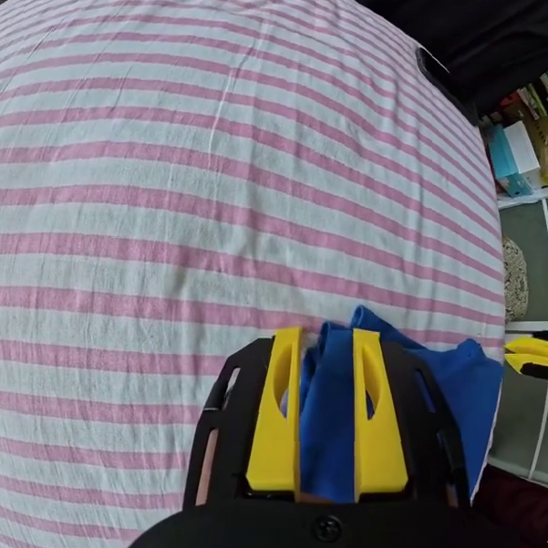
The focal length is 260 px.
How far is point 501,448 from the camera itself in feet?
3.495

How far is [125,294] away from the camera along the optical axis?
0.172m

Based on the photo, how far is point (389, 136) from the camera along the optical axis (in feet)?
0.934

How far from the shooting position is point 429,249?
28.5 centimetres

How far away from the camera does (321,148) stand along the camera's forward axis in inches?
9.66

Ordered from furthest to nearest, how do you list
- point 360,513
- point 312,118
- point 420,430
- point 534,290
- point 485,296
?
point 534,290
point 485,296
point 312,118
point 420,430
point 360,513

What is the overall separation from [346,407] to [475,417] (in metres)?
0.256

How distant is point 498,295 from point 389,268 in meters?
0.279

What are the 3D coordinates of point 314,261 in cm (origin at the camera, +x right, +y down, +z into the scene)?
(3.5, -1.2, 22.7)

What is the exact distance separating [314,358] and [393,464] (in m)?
0.157

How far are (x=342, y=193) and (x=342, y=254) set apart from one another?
0.063 meters

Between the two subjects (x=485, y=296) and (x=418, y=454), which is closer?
(x=418, y=454)

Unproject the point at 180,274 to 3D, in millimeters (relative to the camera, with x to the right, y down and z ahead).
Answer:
(-69, -2, 187)

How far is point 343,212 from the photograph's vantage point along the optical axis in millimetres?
245

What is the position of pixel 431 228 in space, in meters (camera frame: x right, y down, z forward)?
(0.198, -0.068, 0.291)

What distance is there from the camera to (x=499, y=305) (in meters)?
0.335

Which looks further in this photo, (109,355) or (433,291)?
(433,291)

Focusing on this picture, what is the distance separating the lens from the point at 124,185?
0.182 metres

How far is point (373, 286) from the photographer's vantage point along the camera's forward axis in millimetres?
247

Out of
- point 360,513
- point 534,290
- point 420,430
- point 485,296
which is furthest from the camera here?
point 534,290

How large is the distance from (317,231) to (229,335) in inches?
4.71

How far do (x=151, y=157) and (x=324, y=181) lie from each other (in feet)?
0.505

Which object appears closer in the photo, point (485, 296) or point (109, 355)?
point (109, 355)
